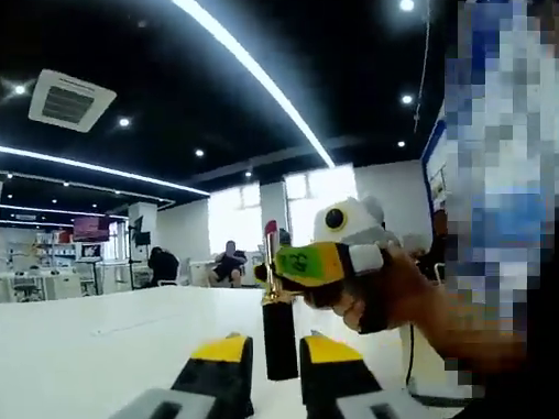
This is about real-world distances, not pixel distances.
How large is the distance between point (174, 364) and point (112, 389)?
0.392 ft

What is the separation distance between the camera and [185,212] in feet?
18.594

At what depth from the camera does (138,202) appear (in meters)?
5.188

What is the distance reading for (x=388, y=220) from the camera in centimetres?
406.2

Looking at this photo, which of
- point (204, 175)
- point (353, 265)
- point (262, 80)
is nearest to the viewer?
point (353, 265)

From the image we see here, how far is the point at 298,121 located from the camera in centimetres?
286.7

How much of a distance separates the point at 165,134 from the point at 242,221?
277.2 centimetres

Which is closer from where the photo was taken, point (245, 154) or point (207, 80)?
point (207, 80)

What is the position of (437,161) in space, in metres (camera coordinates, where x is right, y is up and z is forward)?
(2.364, 0.771, 2.847)

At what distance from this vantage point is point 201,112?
288.5 cm

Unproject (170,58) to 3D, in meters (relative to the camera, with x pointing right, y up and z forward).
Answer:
(-1.104, 1.582, 1.825)

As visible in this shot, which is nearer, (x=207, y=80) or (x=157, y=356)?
(x=157, y=356)

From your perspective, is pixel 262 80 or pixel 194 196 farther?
pixel 194 196

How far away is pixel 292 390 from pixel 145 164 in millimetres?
4694

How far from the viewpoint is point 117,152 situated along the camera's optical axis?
128.04 inches

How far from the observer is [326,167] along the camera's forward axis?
16.074ft

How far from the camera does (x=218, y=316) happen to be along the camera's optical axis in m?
0.570

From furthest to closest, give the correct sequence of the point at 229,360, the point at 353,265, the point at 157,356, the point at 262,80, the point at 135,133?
the point at 135,133 → the point at 262,80 → the point at 157,356 → the point at 353,265 → the point at 229,360

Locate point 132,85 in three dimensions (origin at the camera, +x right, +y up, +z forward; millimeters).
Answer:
(-1672, 1480, 2002)

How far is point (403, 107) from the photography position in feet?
9.241

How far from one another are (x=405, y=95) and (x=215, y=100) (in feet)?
8.381

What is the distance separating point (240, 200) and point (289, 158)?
1670 mm

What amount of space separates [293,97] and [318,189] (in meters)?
2.404
